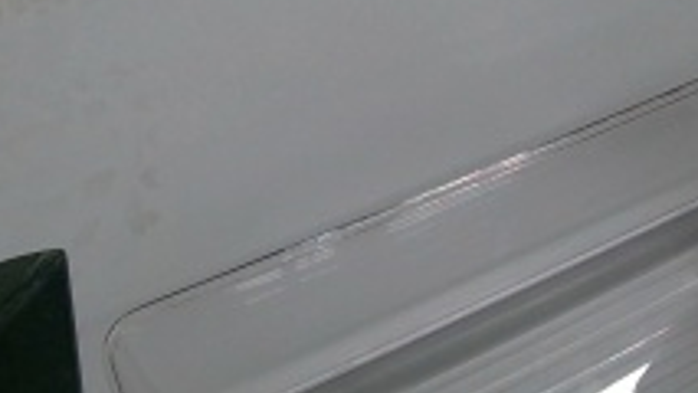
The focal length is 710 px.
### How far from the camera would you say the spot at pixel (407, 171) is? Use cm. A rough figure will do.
Roughly 29 cm

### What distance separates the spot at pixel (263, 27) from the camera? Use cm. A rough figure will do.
Roughly 35 cm

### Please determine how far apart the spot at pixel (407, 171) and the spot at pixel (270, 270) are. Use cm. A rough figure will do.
Roughly 7 cm

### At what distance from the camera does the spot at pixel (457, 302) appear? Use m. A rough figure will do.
Roughly 0.25 m

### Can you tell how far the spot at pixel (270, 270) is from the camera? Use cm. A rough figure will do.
Roughly 26 cm

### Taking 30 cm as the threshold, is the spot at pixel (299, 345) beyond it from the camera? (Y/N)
N

